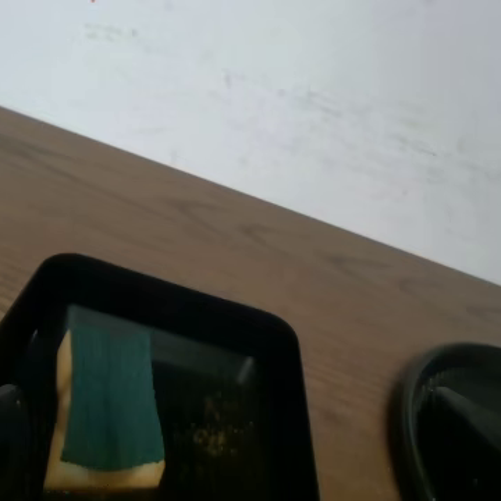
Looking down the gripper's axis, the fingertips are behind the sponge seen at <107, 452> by 3.3 inches.
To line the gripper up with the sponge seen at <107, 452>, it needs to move 2.2 inches to the left.
